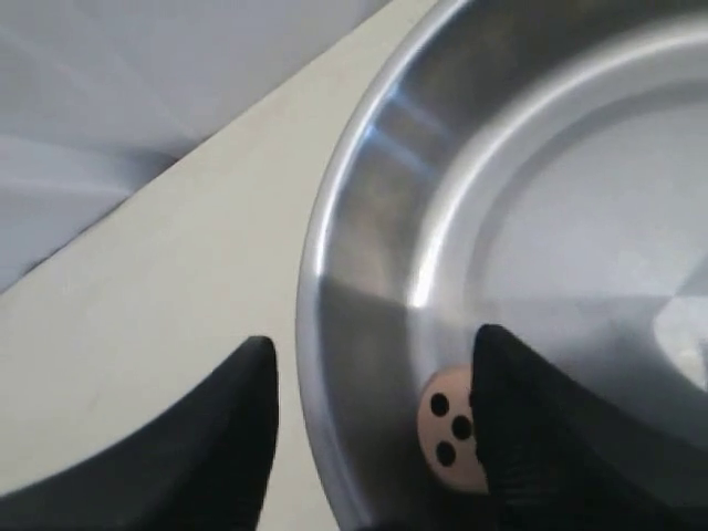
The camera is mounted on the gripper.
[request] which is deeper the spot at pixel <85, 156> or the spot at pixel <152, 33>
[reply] The spot at pixel <85, 156>.
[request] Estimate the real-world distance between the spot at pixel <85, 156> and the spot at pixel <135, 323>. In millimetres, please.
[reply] 99 millimetres.
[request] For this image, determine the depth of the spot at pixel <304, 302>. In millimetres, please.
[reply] 159 millimetres.
